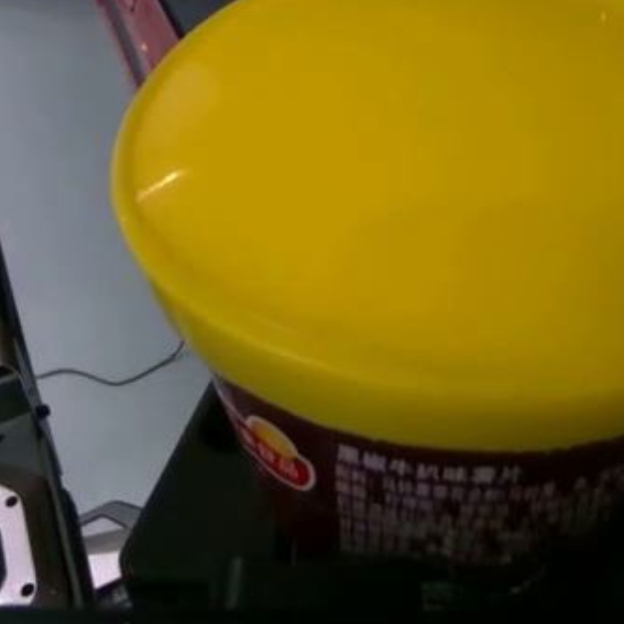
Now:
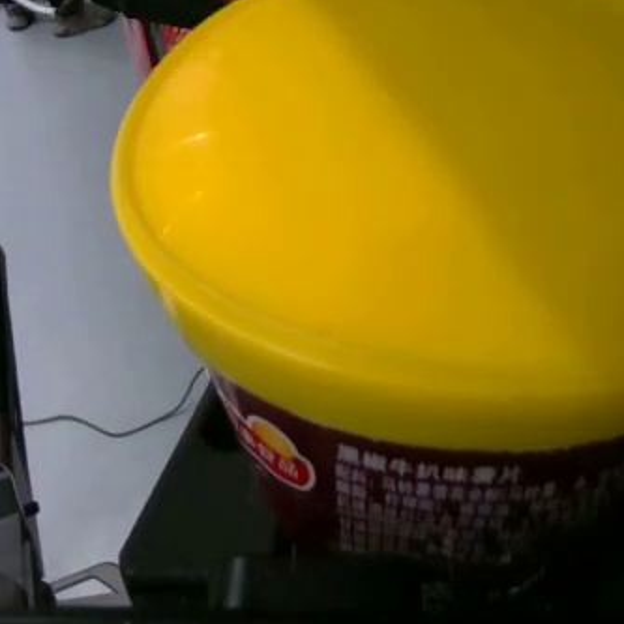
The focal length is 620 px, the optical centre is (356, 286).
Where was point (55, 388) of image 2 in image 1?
[49, 345]
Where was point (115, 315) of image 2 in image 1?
[103, 269]
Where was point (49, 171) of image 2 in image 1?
[19, 131]
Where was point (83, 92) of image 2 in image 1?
[45, 49]
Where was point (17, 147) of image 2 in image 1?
out of view
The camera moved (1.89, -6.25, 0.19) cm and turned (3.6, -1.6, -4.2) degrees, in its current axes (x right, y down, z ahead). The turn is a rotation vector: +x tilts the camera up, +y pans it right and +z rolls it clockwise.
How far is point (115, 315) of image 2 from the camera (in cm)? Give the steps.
In image 1: (103, 269)
Lens distortion: small
With the camera's turn undone = (103, 269) rotated by (-3.6, 1.6, 4.2) degrees = (124, 290)
Parallax in y = 290 − 315 = -25 px
Pixels from centre = 290 − 286 = 4 px
Depth = (focal length × move down − pixels from centre × move ahead) ÷ parallax = (620 × (-6.25) − 4 × 0.19) ÷ (-25) = (-3875 − 0.76) ÷ (-25) = -3875.76 ÷ (-25) = 155.0 cm
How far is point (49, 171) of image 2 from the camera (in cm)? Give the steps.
In image 1: (19, 131)
Lens distortion: small
With the camera's turn undone = (19, 131) rotated by (-3.6, 1.6, 4.2) degrees = (56, 151)
Parallax in y = 151 − 171 = -20 px
Pixels from centre = 151 − 286 = -135 px
Depth = (focal length × move down − pixels from centre × move ahead) ÷ parallax = (620 × (-6.25) − (-135) × 0.19) ÷ (-20) = (-3875 − (-25.65)) ÷ (-20) = -3849.35 ÷ (-20) = 192.5 cm
